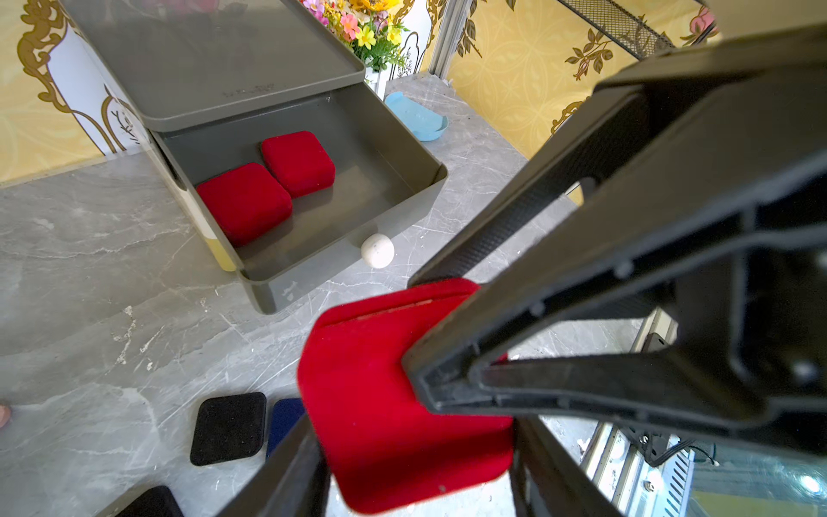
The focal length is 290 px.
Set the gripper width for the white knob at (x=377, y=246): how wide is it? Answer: I'd estimate 2.7 cm.
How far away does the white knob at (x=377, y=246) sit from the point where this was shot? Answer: About 24.1 cm.
